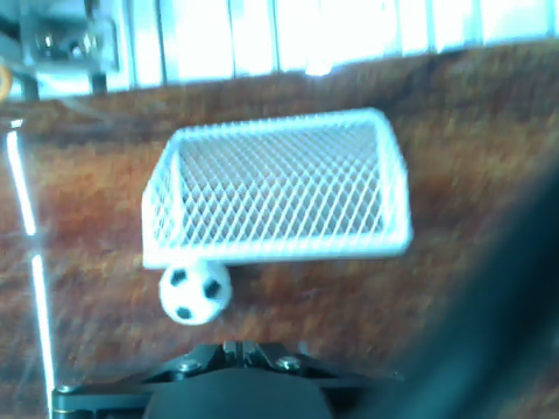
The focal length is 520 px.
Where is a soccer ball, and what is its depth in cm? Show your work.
Position in the image: (196, 283)
Edge pixels: (160, 292), (231, 292)
Size in pixels = 231 − 160 = 71 px
True size ≈ 3.6 cm
Distance from the camera = focal length × true size / size in pixels = 520 × 3.6 / 71 = 26.4 cm
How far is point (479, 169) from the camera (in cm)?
26.9
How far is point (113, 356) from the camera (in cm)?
29.6
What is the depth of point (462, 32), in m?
0.268
